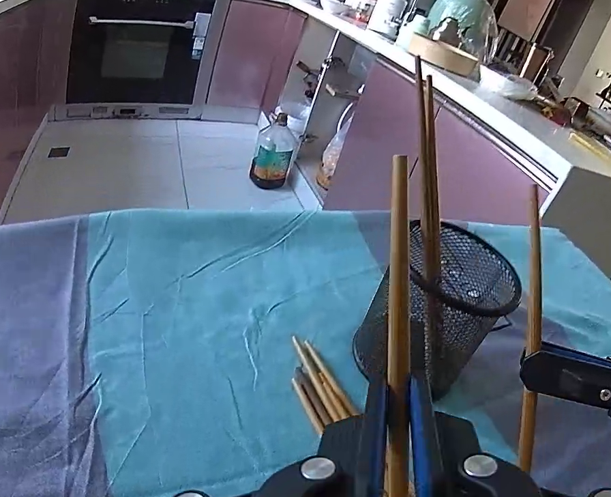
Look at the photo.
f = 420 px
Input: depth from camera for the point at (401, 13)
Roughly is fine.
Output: About 62 inches
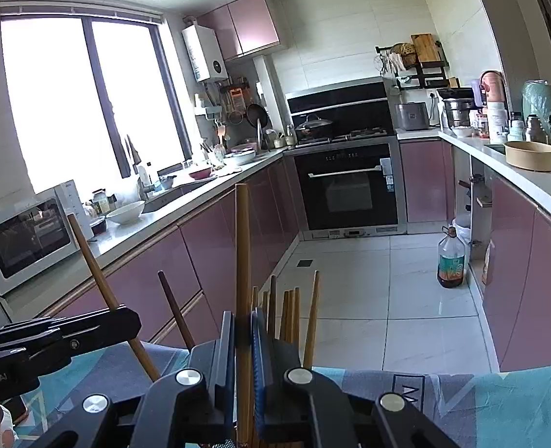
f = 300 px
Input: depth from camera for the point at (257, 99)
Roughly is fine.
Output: About 110 inches
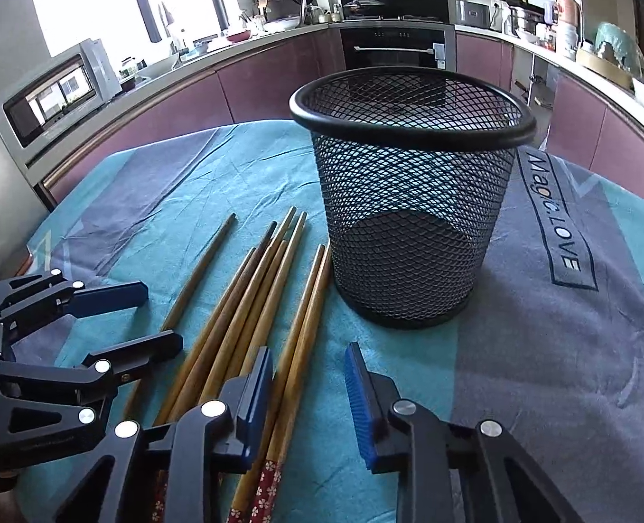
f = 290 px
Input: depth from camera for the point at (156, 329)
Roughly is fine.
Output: About 6 inches
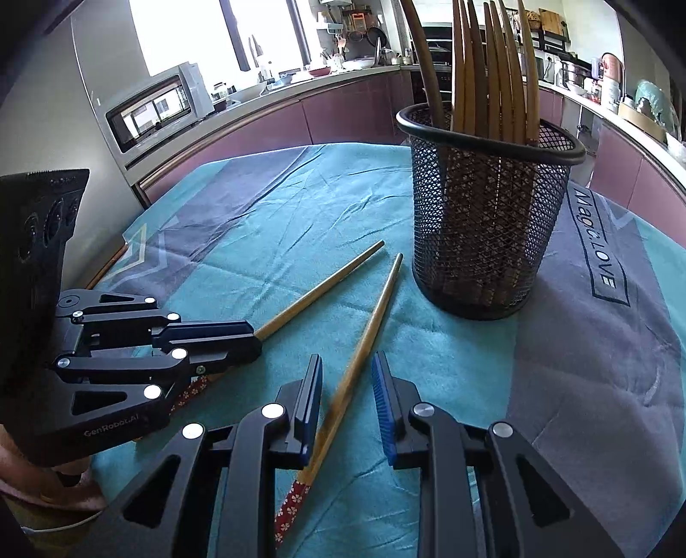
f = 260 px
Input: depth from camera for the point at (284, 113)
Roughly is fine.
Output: About 31 inches
